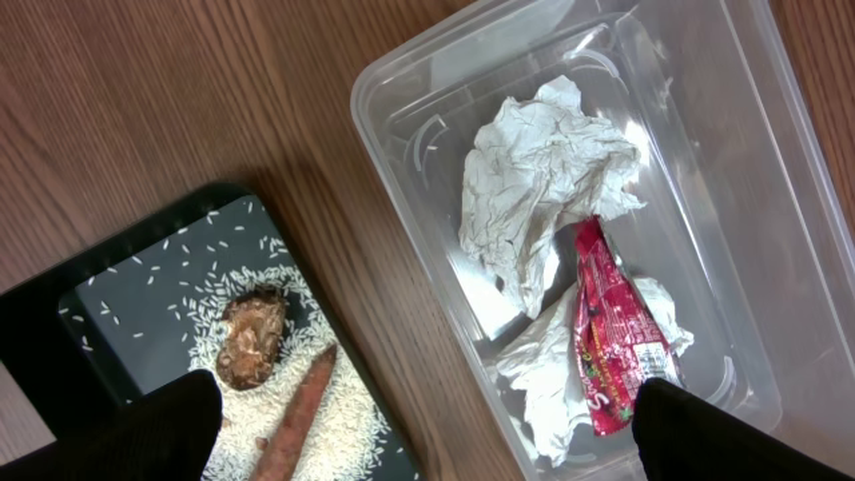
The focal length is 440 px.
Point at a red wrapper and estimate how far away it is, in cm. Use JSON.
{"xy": [619, 340], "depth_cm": 27.1}
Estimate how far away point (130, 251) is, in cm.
29.1
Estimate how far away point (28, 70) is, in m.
0.280
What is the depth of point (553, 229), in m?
0.274
